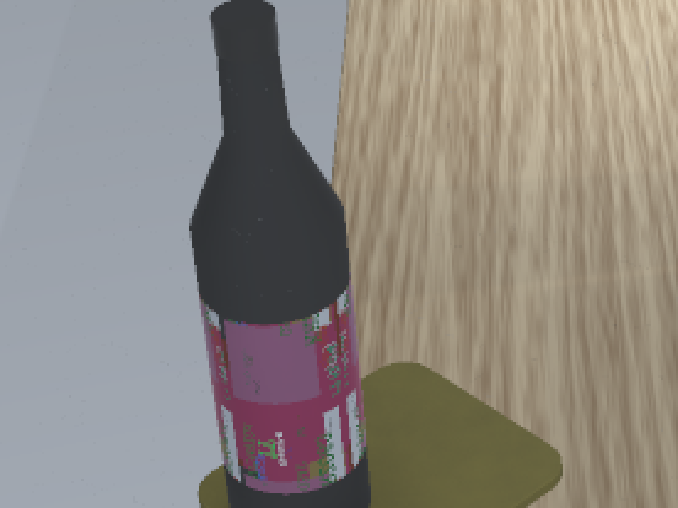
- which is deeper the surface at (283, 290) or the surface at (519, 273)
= surface at (519, 273)
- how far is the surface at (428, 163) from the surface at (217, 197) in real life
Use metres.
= 0.56
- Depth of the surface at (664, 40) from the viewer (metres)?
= 1.69
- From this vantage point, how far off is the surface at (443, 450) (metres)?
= 1.19
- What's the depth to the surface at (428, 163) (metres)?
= 1.57
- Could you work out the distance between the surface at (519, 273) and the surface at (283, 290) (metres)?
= 0.45
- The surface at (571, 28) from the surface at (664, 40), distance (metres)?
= 0.08
